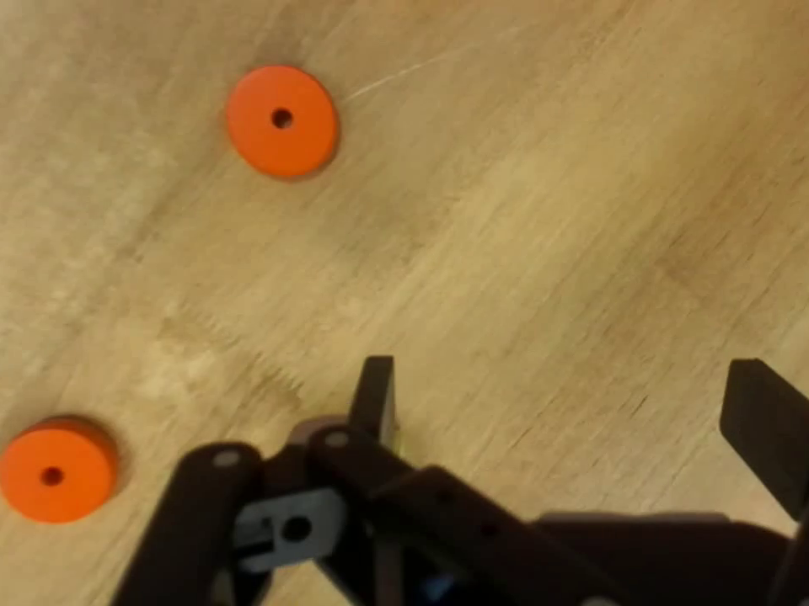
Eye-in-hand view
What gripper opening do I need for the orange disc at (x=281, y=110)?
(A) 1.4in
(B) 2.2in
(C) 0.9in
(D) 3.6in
A
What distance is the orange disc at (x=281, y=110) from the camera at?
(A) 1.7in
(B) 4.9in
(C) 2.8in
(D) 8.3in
D
